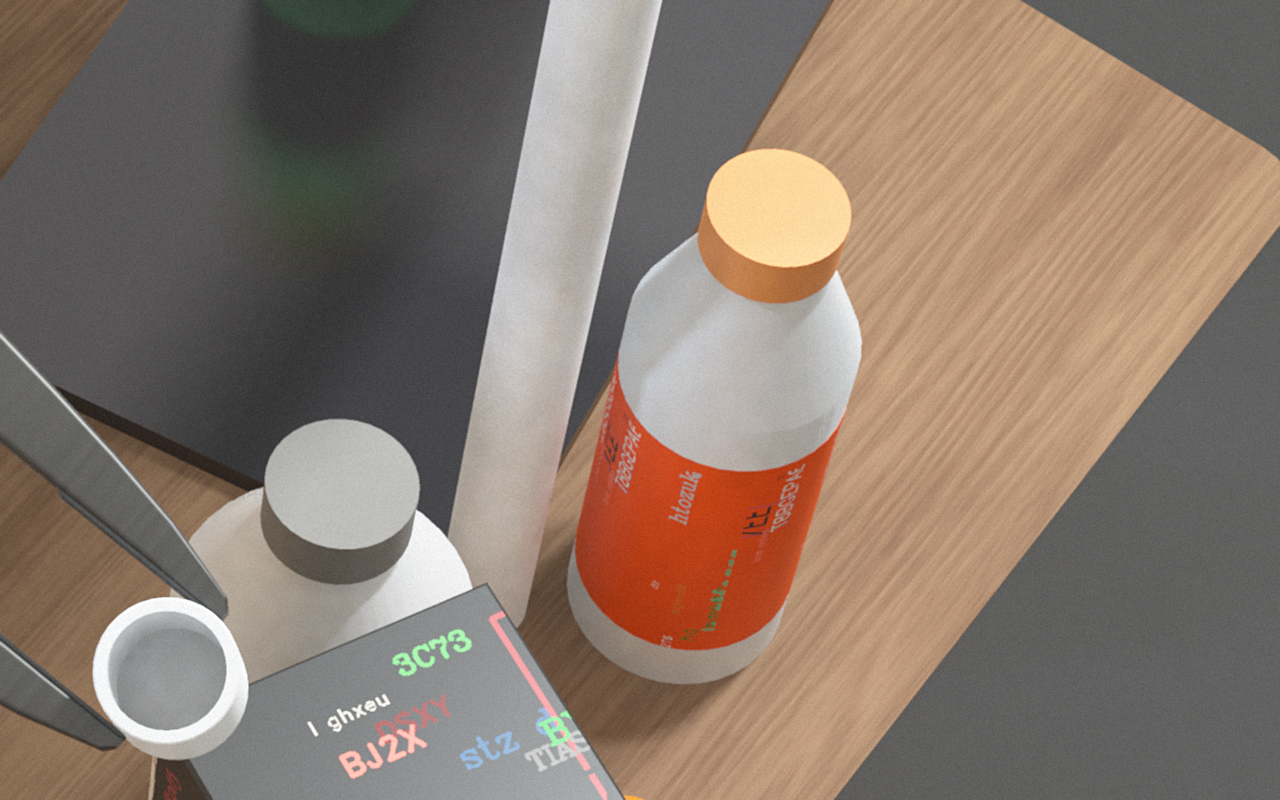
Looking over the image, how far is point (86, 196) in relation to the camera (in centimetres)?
110.7

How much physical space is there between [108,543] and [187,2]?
155mm

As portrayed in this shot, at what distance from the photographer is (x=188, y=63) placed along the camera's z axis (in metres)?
1.133

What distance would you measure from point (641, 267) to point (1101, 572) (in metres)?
0.132

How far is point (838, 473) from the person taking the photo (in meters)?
1.099

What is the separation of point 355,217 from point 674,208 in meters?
0.078

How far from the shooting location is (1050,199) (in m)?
1.154

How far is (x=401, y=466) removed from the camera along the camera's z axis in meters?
0.903

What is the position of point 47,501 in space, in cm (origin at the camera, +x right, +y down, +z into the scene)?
(-13.6, 2.3, 106.5)

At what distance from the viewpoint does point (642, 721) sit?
105.3 cm

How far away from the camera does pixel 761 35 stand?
45.79 inches

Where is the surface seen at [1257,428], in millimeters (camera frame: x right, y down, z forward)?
(149, 7, 1124)

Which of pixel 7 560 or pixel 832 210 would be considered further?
pixel 7 560

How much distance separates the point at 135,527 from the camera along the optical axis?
71.3cm

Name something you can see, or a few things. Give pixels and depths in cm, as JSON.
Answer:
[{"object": "bottle", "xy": [719, 427], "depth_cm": 97.5}]

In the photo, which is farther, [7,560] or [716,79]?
[716,79]

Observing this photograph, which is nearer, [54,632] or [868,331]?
[54,632]

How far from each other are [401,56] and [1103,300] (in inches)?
7.19
